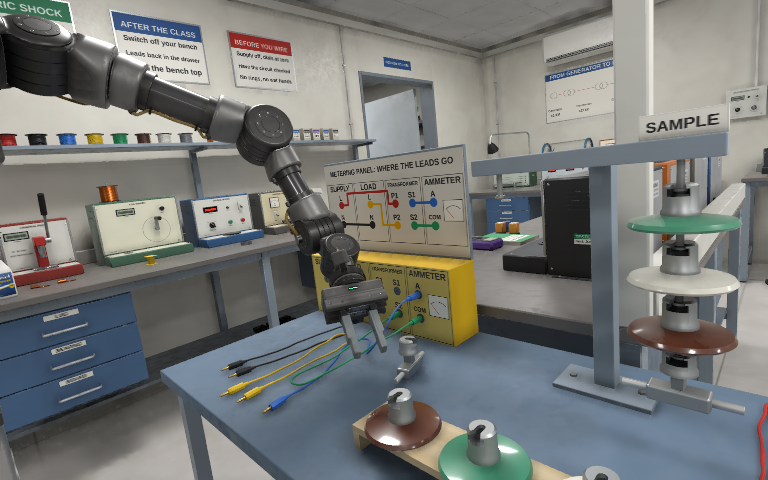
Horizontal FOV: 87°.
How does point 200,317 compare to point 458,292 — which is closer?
point 458,292

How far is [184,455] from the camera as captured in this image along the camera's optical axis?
180.5cm

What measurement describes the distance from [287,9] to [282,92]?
0.622 m

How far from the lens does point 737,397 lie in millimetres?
592

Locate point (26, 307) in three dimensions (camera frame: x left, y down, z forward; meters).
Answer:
(1.345, 0.254, 1.526)

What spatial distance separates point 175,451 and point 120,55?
5.834 feet

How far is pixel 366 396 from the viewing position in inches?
27.63

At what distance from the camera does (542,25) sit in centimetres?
443.4

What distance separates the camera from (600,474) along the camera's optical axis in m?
0.373

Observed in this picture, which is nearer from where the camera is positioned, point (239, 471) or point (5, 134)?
point (239, 471)

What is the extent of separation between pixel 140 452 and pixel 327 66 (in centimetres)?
297.2

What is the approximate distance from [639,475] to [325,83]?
3.446 meters

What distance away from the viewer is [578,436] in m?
0.546

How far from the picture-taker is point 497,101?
5062mm

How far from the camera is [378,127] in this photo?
5050 mm

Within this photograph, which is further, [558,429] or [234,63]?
[234,63]

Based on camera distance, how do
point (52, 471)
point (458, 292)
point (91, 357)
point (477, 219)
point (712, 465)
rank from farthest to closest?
point (477, 219)
point (52, 471)
point (91, 357)
point (458, 292)
point (712, 465)

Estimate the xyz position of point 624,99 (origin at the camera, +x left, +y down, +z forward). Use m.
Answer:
(-0.389, -0.227, 0.656)

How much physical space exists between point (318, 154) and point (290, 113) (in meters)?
0.394

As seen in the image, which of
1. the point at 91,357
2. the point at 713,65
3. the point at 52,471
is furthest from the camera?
the point at 713,65

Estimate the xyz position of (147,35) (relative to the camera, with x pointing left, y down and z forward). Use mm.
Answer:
(1435, -1241, 2462)

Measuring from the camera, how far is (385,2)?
340.6cm

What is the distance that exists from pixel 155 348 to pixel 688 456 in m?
2.789
